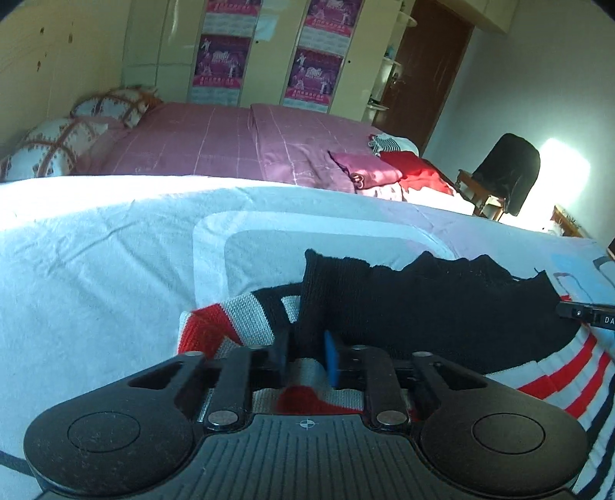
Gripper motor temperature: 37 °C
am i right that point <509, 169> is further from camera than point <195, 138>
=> yes
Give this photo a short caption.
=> A robot gripper handles a striped garment in a bedroom.
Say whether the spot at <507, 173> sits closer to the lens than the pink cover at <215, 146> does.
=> no
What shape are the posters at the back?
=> Rectangular
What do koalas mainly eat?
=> Eucalyptus leaves
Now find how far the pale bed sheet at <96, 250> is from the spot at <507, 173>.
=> Roughly 2.87 meters.
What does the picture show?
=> A black gripper is at a black, white and red striped garment on a pale blue sheet, with a pink-covered bed, posters and a chair behind.
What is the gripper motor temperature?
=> 37 °C
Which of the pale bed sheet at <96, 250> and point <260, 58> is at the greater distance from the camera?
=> I think point <260, 58>.
